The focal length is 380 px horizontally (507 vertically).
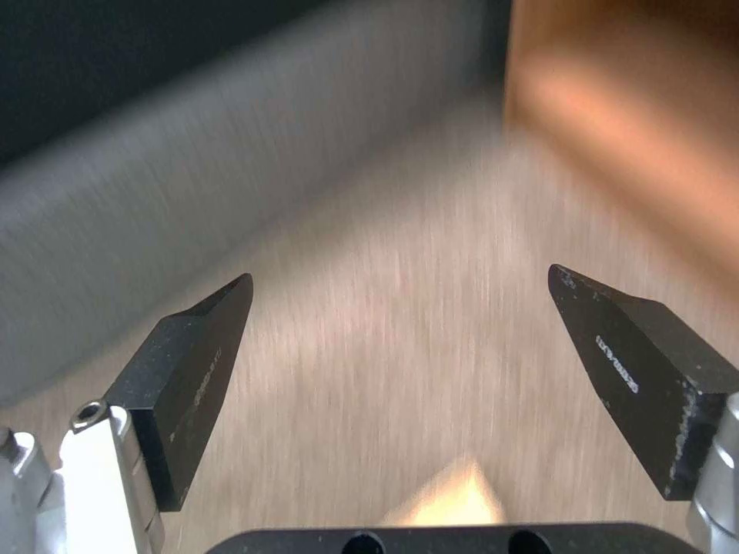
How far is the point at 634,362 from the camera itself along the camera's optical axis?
8.9 centimetres

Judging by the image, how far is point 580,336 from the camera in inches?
4.39

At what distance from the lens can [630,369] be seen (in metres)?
0.091

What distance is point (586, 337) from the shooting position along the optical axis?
108mm

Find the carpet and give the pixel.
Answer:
(401, 369)

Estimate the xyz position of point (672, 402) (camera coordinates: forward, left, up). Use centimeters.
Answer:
(7.8, -6.4, -2.0)

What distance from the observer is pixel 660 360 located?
81mm

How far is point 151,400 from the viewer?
0.075 metres

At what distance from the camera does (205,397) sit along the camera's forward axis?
96mm

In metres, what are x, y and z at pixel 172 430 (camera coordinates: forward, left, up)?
(0.080, 0.043, -0.025)

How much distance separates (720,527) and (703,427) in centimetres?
1.4

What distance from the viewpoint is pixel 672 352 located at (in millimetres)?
81
